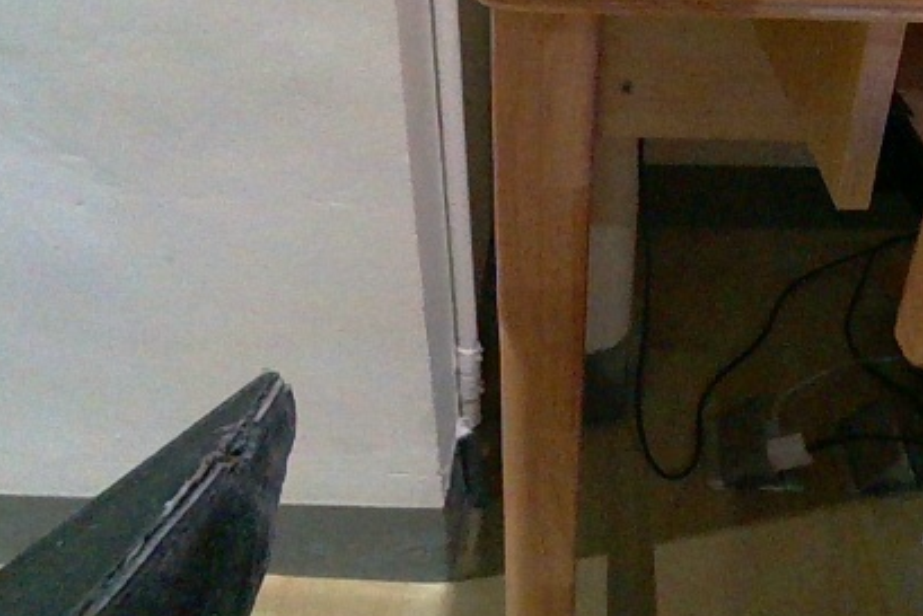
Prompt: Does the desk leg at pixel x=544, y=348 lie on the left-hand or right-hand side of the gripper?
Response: left

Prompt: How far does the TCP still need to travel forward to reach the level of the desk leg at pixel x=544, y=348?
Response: 247 millimetres

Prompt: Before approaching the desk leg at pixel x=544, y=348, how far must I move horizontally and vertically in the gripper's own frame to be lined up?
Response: left 20 millimetres; down 182 millimetres

